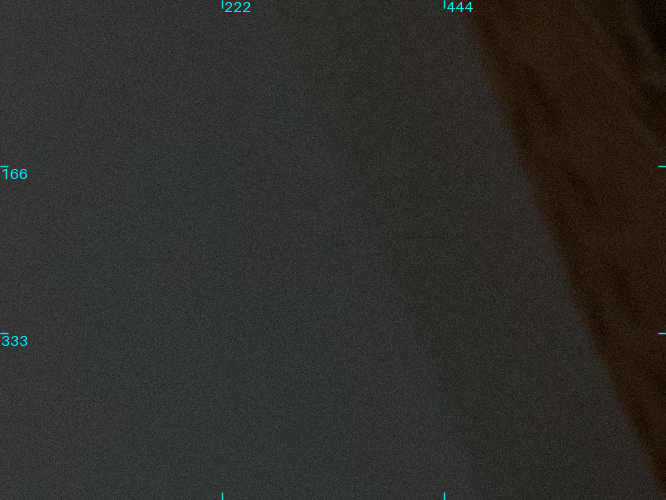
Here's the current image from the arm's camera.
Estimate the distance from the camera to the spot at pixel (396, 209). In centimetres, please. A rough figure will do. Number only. 35
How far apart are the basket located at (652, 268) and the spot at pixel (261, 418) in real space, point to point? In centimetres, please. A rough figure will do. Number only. 9
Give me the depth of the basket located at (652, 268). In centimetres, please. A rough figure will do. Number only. 30
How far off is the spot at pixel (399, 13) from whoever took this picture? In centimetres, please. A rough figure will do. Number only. 37
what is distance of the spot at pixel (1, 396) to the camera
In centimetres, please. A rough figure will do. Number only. 29
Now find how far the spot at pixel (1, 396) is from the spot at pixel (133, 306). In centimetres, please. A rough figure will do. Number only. 4
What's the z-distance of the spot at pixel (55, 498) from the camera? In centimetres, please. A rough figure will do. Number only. 29
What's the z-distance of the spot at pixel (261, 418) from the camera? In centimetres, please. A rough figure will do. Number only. 31
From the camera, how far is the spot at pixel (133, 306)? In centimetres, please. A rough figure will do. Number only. 31
